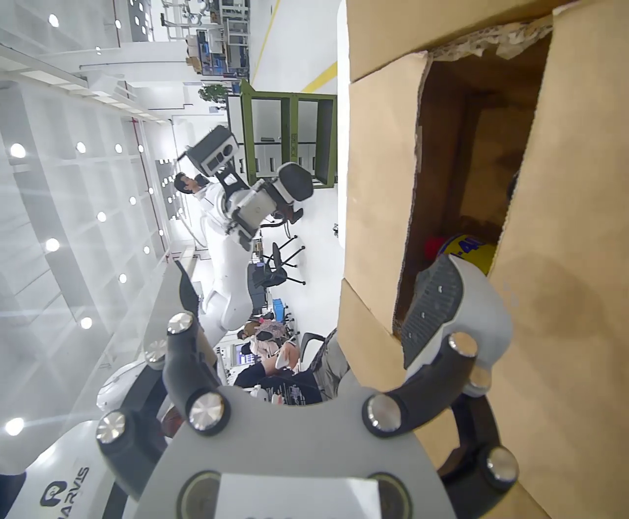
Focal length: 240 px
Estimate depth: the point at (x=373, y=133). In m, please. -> approximately 0.204 m
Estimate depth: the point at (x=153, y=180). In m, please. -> approximately 6.226 m
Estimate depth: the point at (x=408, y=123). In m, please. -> approximately 0.160 m
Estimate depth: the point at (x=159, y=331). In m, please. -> approximately 0.083 m
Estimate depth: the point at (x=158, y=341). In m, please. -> approximately 0.080 m
